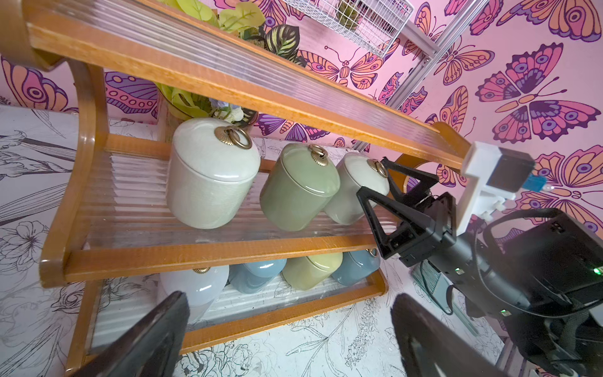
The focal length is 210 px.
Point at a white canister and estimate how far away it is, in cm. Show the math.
Position in the image: (361, 172)
Edges: (348, 224), (369, 158)
Apparent size = sqrt((369 - 348)**2 + (224 - 158)**2) = 69 px
Real size ~ 9.2 cm
Distance from the camera = focal length * real size / apparent size = 210 * 9.2 / 69 = 28.0 cm
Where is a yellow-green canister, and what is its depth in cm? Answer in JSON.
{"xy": [308, 270], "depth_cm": 33.1}
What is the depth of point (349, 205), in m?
0.283
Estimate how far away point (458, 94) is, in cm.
66.4
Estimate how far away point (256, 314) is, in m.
0.327
